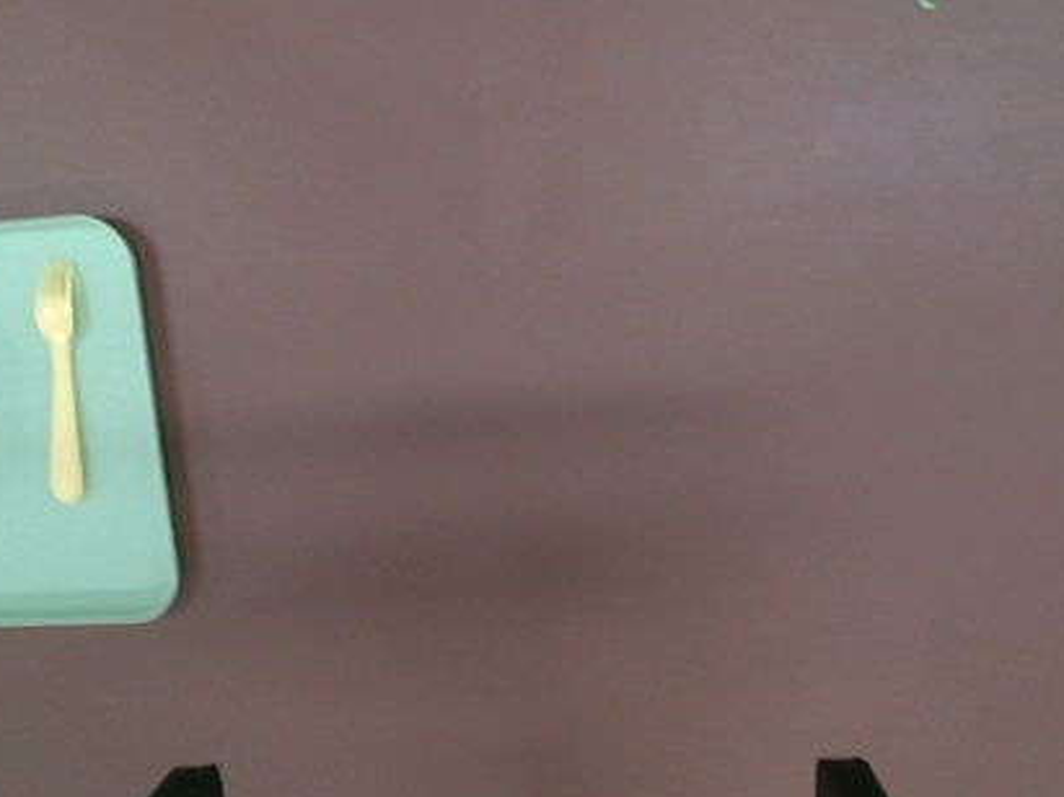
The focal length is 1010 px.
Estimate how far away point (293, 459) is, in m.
0.638
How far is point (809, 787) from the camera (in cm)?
63.1
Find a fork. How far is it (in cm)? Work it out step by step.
Position in the image: (55, 293)
Endpoints: (52, 262), (64, 500)
Size in the image = √((64 - 52)² + (500 - 262)²) = 238 px
True size ≈ 15.5 cm
Distance from the camera = focal length × true size / size in the image = 1010 × 15.5 / 238 = 65.8 cm
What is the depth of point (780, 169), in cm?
56.8
